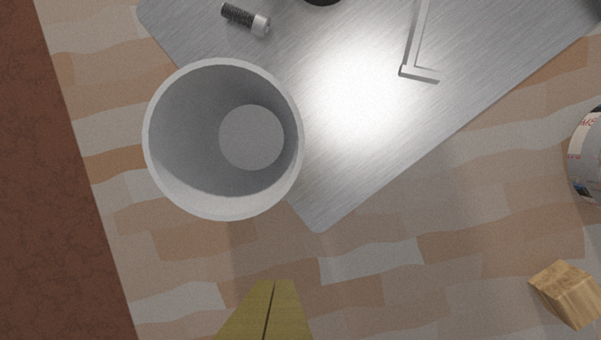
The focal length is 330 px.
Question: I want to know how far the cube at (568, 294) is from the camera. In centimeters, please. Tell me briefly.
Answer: It's about 22.5 cm away.

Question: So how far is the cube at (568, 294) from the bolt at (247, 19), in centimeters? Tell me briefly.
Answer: Somewhere around 28.8 cm.

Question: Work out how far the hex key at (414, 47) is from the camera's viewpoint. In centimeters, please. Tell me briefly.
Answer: The depth is 22.6 cm.

